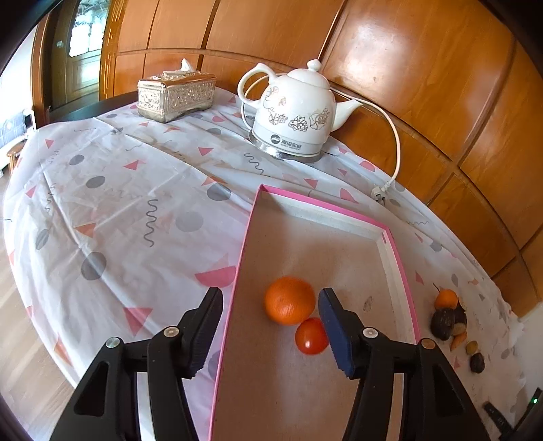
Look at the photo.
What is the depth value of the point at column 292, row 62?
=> Close to 0.37 meters.
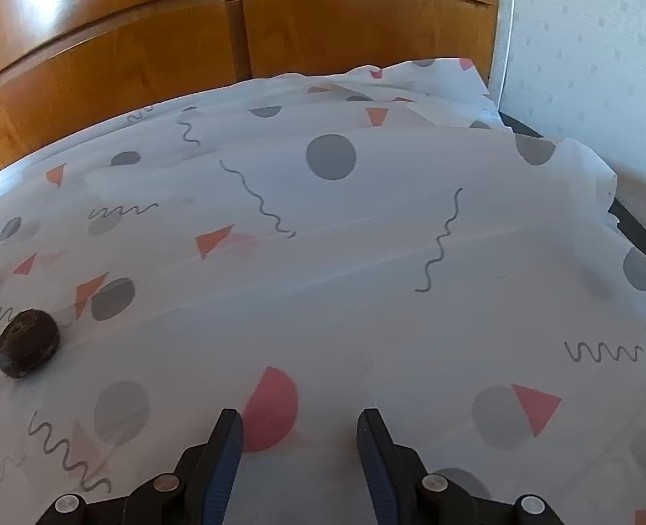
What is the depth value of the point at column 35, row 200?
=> Close to 0.24 meters.
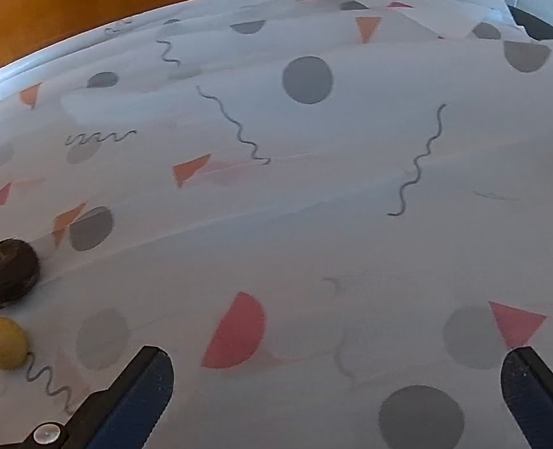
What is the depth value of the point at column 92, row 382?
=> Close to 0.15 meters.
